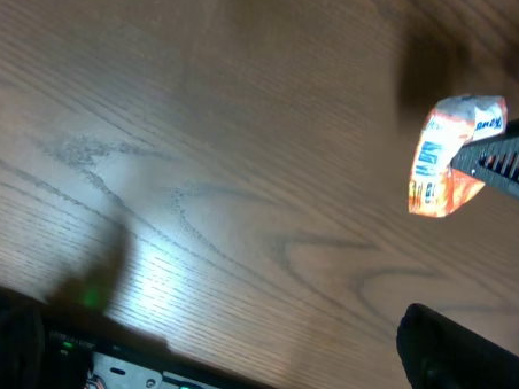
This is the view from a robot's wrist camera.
Moving straight along its axis, the tool tip reaches the level of the packet at pixel (467, 117) after 6 inches.
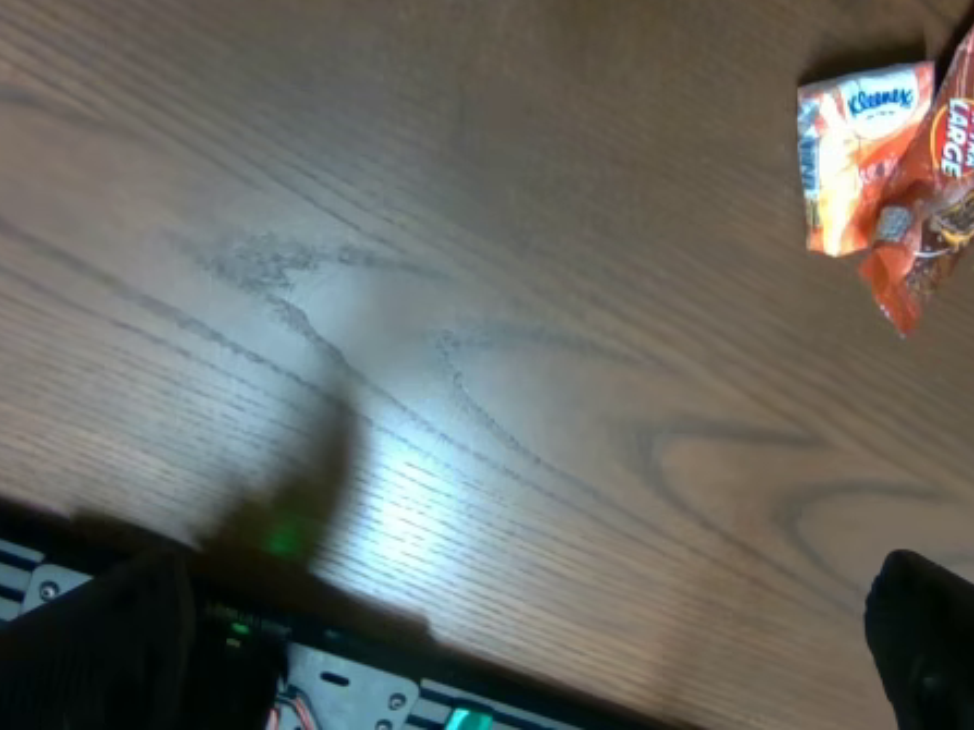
Moving straight along its axis, the tool tip reaches the level of the red-brown bar wrapper at pixel (962, 166) after 9 inches.
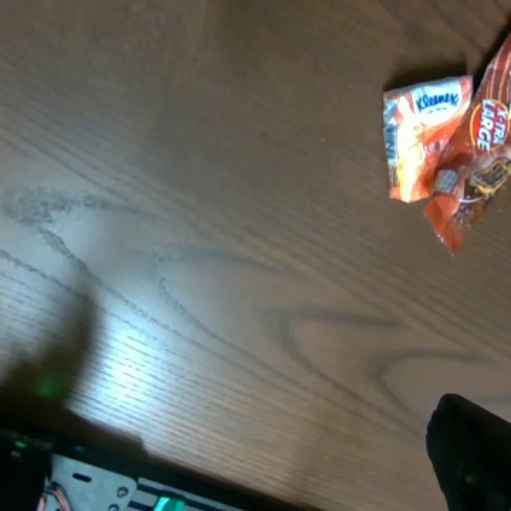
Moving straight along its axis, the tool tip reaches the level of the red-brown bar wrapper at pixel (490, 144) after 9 inches.
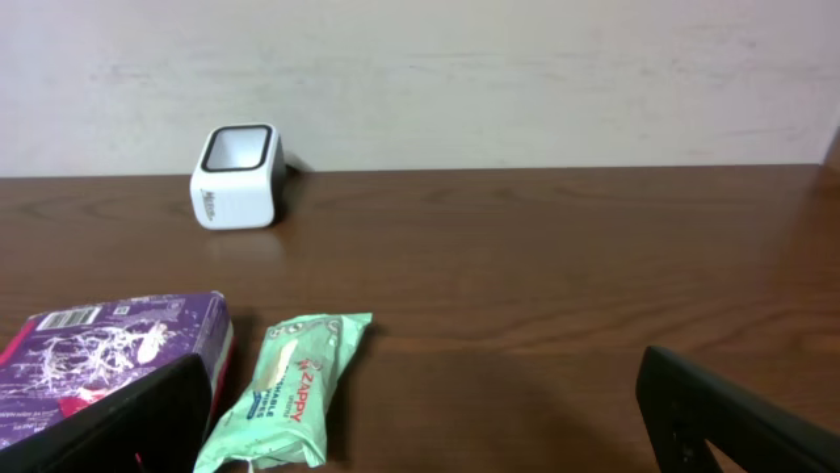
Moving straight along its axis, the tool tip reaches the level of the white rounded barcode scanner at pixel (240, 159) after 16 inches.
